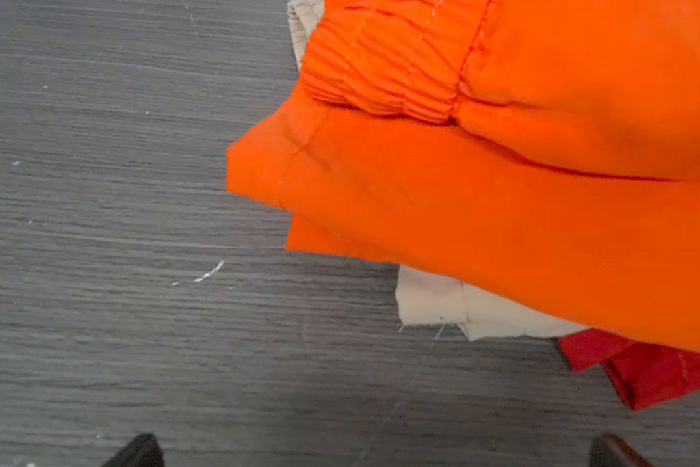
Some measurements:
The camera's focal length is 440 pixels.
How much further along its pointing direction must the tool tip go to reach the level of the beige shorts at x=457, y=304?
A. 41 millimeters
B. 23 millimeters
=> A
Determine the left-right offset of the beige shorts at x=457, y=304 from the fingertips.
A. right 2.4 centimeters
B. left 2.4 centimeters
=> A
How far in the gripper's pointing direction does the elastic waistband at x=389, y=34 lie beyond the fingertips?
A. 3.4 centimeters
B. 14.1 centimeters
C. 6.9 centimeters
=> C
